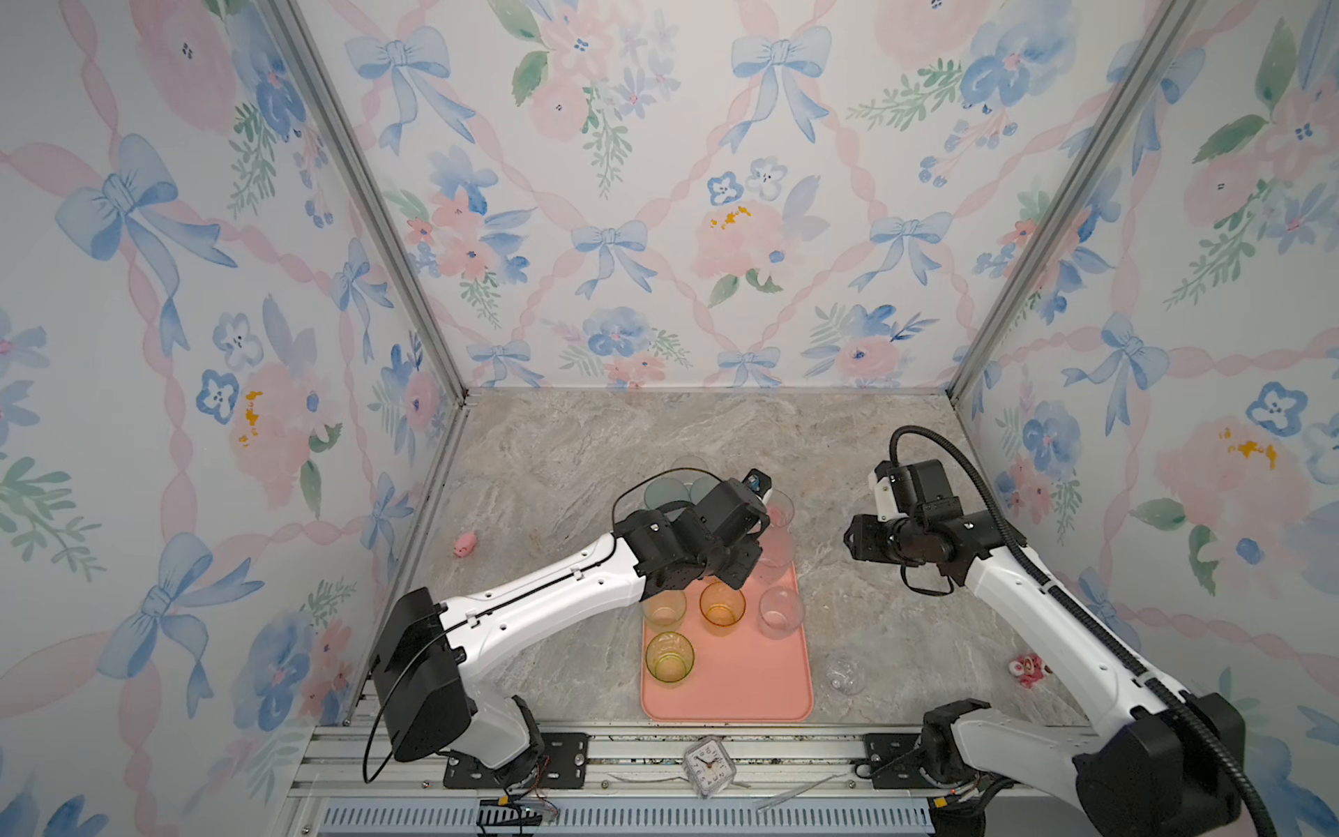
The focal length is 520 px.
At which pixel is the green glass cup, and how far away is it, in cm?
(670, 657), 84.6 cm
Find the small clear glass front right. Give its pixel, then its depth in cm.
(846, 676), 82.4 cm
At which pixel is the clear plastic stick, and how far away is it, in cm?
(788, 796), 73.2 cm
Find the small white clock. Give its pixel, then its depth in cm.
(708, 764), 73.8 cm
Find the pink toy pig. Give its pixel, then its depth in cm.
(463, 546), 95.6 cm
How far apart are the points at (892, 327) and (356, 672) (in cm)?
124.0
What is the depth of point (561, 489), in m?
1.070
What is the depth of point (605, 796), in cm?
73.2
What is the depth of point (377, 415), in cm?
96.5
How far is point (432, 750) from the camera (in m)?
0.451
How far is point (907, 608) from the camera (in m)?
0.911
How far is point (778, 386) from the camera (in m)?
1.288
